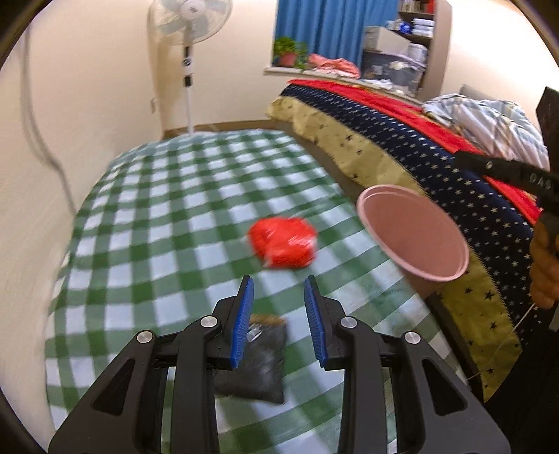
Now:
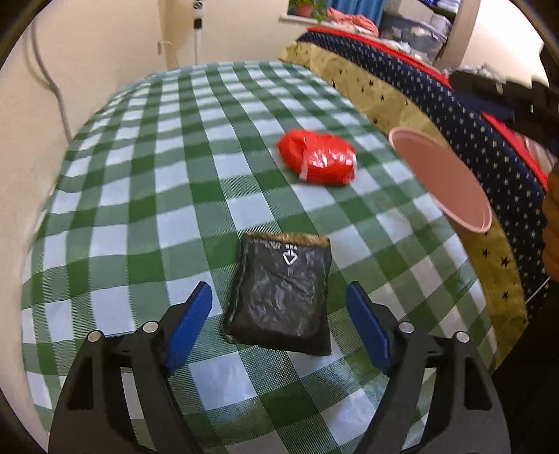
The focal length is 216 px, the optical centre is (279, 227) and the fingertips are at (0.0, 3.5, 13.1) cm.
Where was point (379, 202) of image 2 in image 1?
[337, 278]
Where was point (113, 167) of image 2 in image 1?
[115, 252]
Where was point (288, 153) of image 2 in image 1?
[257, 242]
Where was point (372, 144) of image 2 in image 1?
[338, 218]
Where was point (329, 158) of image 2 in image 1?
[289, 247]
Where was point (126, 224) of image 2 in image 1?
[131, 304]
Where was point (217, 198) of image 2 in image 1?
[199, 286]
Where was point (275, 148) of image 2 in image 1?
[247, 235]
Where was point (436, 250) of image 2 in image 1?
[391, 314]
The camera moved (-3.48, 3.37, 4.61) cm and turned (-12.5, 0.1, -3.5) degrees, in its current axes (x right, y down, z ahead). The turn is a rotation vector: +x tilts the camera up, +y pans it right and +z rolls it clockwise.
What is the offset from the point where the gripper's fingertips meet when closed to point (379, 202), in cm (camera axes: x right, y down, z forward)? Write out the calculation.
Same point in image 1: (337, 278)
Lens distortion: too large to triangulate
Depth ≈ 19.3 cm
Right of the camera ≈ 9.7 cm
Down from the camera ≈ -2.5 cm
Offset = (right, down, depth) - fingertips = (9.7, -2.5, 19.3) - (0.0, 3.5, 13.1) = (9.7, -6.0, 6.2) cm
If I closed now, would that point be between the fingertips? no
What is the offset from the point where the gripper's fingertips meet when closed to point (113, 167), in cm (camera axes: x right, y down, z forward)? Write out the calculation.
Same point in image 1: (115, 252)
Lens distortion: too large to triangulate
Depth ≈ 16.8 cm
Right of the camera ≈ -17.4 cm
Down from the camera ≈ -6.3 cm
Offset = (right, down, depth) - fingertips = (-17.4, -6.3, 16.8) - (0.0, 3.5, 13.1) = (-17.4, -9.8, 3.7) cm
If I closed now, would that point be between the fingertips? no
